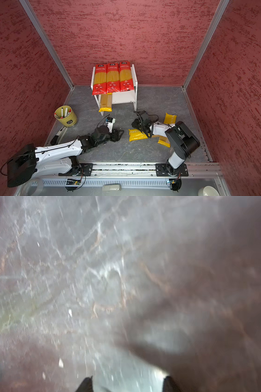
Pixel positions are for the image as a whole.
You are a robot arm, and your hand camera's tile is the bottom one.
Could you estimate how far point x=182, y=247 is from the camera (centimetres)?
Approx. 8.6 centimetres.
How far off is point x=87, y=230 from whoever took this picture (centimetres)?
Approx. 12.3 centimetres.
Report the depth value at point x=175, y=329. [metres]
Approx. 0.092 metres.
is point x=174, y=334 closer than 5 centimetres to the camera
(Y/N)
N.
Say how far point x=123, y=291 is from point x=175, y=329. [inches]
Approx. 1.6 inches.
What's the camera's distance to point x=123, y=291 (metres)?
Approx. 0.110 metres.
